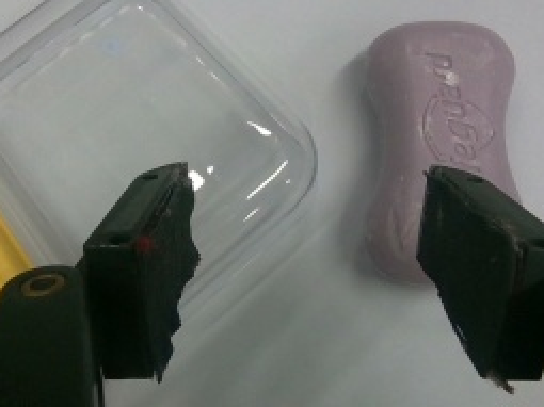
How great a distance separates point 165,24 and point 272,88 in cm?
5.7

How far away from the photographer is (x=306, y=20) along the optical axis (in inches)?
7.62

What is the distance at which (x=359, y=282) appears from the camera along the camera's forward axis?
6.51 inches

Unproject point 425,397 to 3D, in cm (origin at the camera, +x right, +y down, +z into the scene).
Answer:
(5.0, 6.4, 15.5)

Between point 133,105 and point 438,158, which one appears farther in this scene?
point 133,105

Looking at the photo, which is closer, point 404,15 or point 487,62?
point 487,62

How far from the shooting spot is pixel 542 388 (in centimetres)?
15.3

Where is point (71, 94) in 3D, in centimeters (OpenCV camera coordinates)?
(-8.4, -4.6, 19.1)

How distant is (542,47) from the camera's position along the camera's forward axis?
7.21 inches

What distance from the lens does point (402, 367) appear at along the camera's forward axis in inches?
6.20

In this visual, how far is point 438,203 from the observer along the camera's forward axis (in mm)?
94

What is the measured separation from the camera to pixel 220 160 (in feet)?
0.591

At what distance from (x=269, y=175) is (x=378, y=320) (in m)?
0.065

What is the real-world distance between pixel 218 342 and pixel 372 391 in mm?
54

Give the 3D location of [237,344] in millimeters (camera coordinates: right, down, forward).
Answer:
(-12, 49, 163)

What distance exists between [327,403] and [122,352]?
0.101 metres

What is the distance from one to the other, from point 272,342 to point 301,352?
0.011m

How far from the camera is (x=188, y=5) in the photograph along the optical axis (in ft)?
0.654

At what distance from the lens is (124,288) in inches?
2.84

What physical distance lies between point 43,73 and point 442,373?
195 millimetres
